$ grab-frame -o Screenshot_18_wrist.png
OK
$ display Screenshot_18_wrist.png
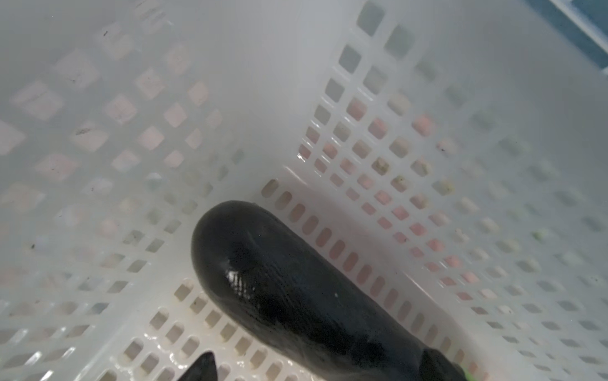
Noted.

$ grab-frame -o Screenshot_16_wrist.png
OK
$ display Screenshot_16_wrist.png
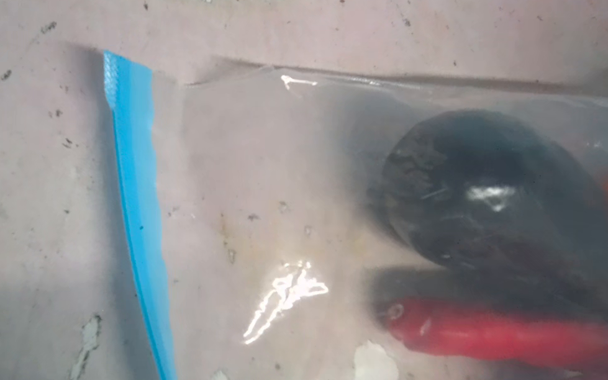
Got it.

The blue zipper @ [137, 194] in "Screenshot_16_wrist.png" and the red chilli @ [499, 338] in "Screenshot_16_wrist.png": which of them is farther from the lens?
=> The red chilli.
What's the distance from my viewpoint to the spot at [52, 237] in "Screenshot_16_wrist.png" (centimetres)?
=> 8.9 centimetres.
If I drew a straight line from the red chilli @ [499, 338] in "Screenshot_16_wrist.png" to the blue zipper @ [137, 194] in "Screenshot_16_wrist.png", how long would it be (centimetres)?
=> 12.6 centimetres.
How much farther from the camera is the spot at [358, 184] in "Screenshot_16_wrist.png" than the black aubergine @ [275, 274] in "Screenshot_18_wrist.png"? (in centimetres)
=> 4.2 centimetres.
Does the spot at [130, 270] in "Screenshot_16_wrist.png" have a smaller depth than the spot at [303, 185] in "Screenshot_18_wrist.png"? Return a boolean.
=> True
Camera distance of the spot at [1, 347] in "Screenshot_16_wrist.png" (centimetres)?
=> 7.7 centimetres.
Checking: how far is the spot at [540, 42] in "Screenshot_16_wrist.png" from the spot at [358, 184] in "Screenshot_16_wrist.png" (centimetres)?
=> 13.4 centimetres.
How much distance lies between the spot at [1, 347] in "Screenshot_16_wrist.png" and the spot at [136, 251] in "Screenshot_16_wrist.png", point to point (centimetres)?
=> 3.8 centimetres.
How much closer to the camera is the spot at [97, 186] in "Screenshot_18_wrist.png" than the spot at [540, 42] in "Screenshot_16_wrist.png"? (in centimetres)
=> 14.3 centimetres.
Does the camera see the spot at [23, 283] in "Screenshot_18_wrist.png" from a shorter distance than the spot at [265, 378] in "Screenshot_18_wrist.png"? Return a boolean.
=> True
